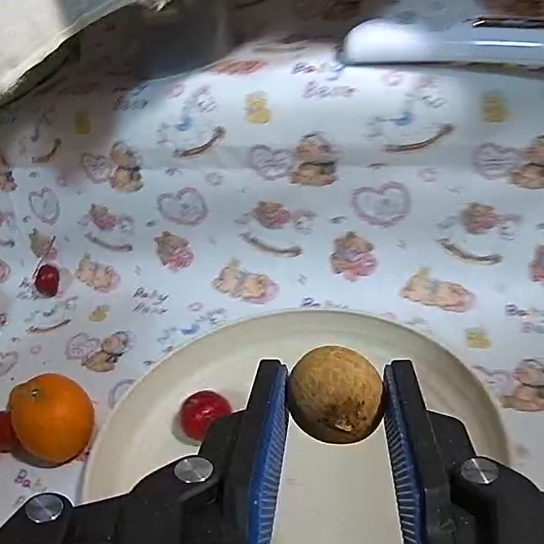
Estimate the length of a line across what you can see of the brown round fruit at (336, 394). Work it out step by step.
True size ≈ 2.4 cm
Edges: (336, 345), (336, 444)
Apparent size = 444 - 345 = 99 px
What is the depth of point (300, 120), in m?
0.28
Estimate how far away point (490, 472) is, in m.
0.07
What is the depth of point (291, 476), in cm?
21.6
